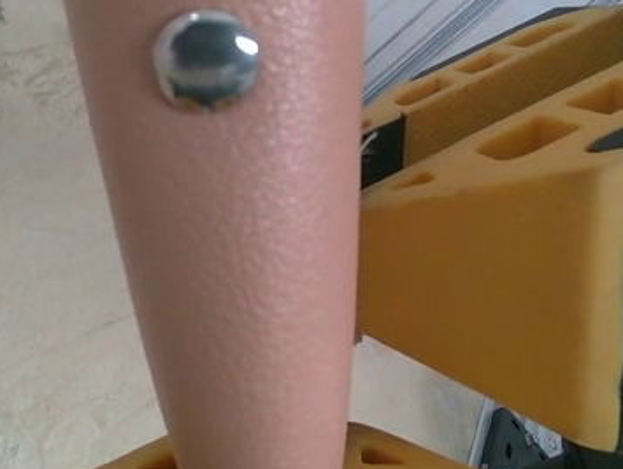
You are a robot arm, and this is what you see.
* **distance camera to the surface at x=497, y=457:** 521 millimeters
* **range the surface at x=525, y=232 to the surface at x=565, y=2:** 639 millimeters
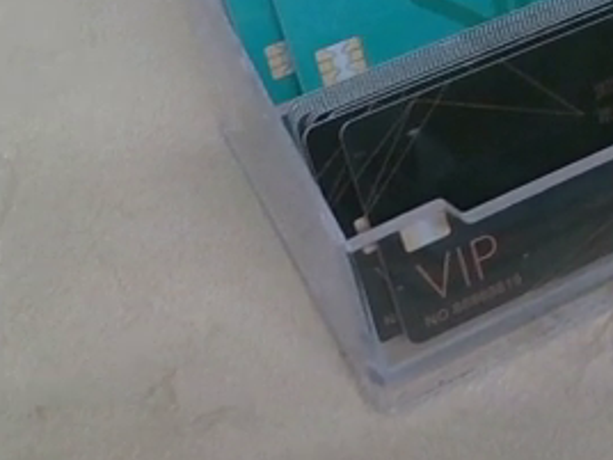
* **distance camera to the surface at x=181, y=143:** 252 millimeters
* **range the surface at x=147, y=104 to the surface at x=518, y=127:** 115 millimeters
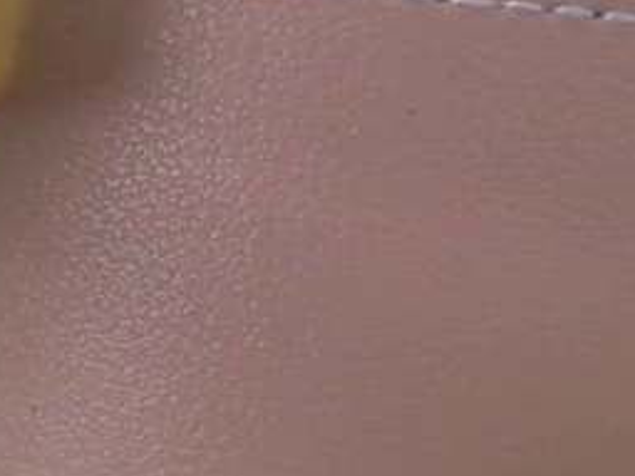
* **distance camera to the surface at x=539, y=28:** 55 millimeters
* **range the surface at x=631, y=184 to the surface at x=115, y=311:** 32 millimeters
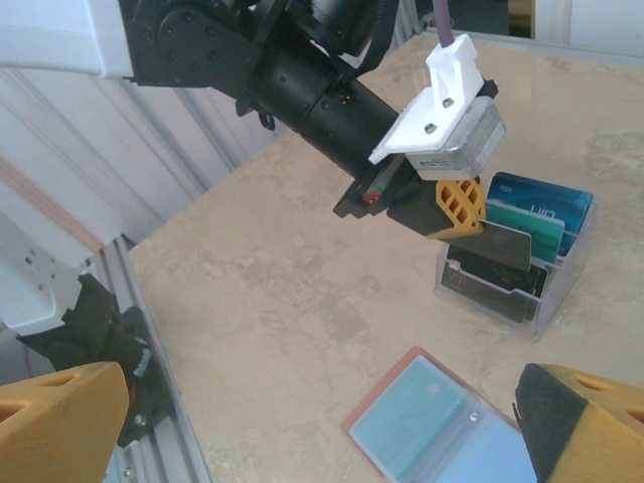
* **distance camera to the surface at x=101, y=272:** 692 millimeters
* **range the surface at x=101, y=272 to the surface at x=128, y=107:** 287 millimeters
